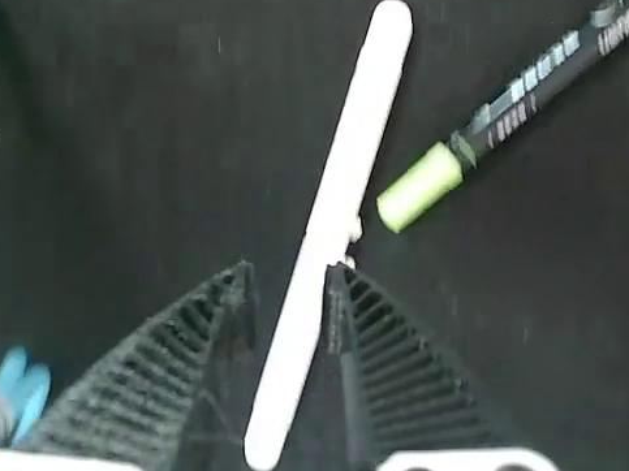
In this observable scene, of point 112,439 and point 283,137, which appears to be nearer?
point 112,439

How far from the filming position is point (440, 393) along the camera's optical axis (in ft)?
0.321

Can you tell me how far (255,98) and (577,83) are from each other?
9.6cm

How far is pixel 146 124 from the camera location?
0.599 feet

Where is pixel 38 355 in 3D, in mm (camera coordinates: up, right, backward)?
(-40, -93, -198)

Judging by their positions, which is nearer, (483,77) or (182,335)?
(182,335)

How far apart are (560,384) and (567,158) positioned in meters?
0.071

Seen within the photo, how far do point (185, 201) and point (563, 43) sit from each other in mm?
123

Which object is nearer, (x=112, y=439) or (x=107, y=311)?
(x=112, y=439)

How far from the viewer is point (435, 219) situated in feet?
0.605

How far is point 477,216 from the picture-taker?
18.4 cm

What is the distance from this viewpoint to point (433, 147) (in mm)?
179

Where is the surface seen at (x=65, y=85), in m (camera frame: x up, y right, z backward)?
(0.047, -0.078, -0.182)

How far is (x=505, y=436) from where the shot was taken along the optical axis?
0.298ft

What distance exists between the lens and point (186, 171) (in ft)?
0.607

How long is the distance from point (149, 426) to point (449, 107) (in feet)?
0.423

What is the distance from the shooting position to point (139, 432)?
0.288 feet
